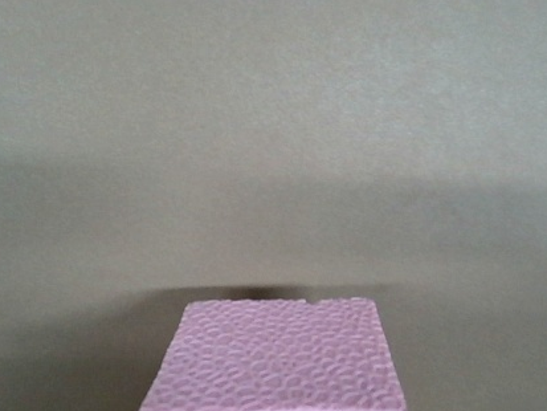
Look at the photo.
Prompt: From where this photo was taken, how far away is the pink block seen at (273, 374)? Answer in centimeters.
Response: 12.3 cm

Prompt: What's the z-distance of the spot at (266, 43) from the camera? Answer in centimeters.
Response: 18.9 cm

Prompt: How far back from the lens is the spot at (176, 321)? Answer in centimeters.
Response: 19.4 cm

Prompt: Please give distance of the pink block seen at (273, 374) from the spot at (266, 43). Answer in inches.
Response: 4.7 in

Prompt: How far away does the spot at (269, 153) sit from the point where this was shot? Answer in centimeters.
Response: 19.3 cm

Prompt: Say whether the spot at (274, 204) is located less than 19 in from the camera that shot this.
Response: yes

